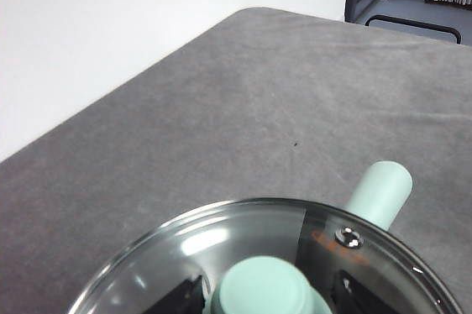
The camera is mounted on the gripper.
### How much approach distance remains between the fingertips and the lid? Answer in millimeters.
62 millimeters ahead.

### Would you say the lid is left or right of the gripper?
That's right.

